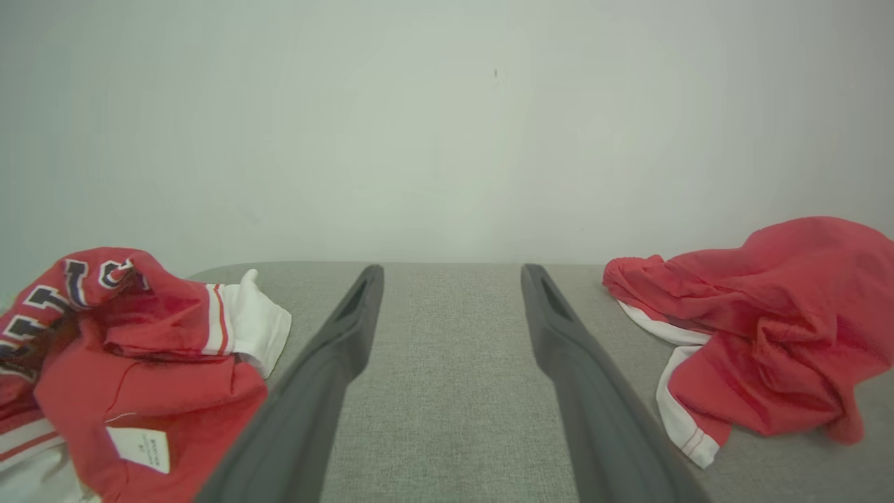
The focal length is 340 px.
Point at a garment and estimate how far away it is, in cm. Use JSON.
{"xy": [767, 329], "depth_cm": 22.8}
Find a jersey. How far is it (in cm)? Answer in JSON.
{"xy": [140, 357], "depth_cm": 21.1}
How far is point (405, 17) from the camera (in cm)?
47.1
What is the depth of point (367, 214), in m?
0.589
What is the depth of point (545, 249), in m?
0.633
